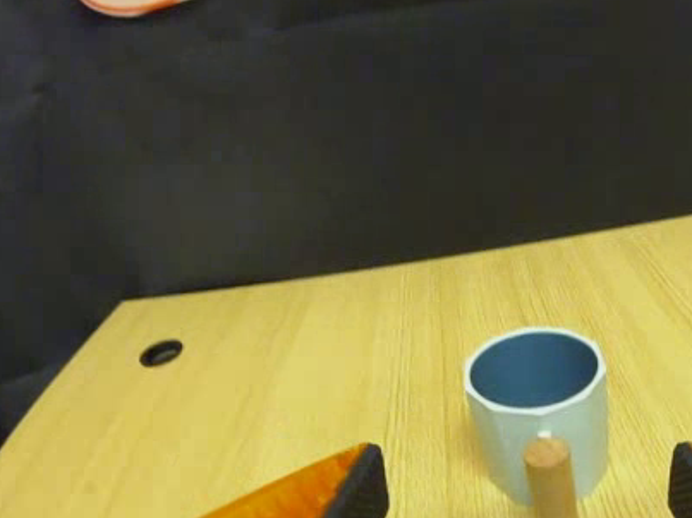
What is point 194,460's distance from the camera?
1.234ft

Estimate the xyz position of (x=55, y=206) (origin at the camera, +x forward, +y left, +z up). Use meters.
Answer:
(0.753, 0.451, 0.076)

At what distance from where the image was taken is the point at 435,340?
1.493 feet

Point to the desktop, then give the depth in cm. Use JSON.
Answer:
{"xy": [304, 378], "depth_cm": 44.6}

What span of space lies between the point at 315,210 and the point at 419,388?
0.34 meters

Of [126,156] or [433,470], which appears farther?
[126,156]

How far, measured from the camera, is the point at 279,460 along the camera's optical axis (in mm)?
357

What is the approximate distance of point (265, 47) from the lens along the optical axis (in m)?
0.58

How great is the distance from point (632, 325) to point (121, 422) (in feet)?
1.47

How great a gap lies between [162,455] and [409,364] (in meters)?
0.22

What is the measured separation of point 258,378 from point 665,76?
545 mm

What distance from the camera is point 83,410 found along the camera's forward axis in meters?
0.48

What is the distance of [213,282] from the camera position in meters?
0.74

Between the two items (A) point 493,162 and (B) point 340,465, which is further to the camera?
(A) point 493,162

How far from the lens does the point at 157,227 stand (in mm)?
731

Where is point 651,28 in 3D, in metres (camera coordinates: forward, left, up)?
(0.475, -0.315, 0.286)

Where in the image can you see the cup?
(536,409)

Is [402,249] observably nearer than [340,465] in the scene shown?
No

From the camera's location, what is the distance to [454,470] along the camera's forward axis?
0.31 meters
